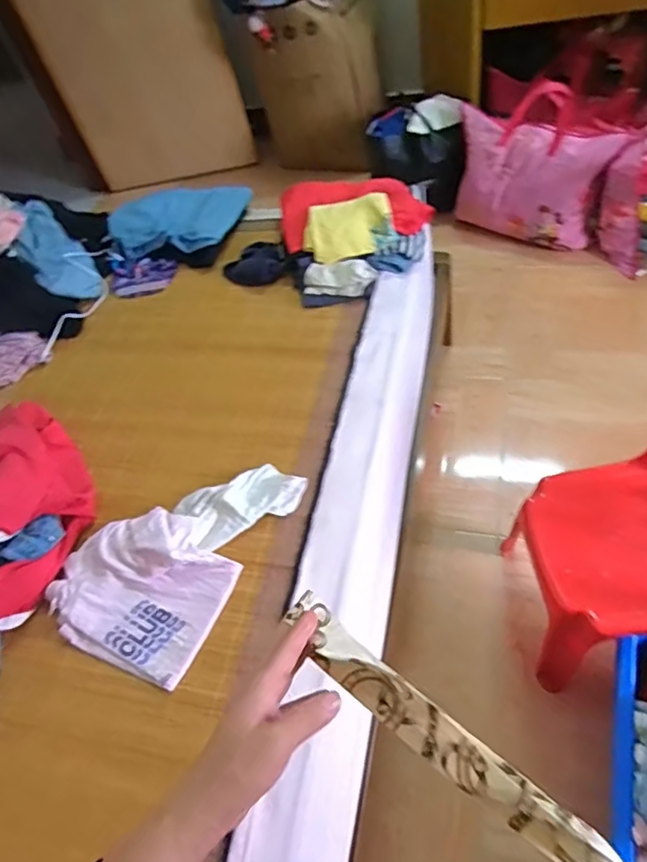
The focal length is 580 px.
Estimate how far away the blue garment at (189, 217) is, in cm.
145.7
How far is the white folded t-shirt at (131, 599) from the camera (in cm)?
90.6
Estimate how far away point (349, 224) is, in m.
1.248
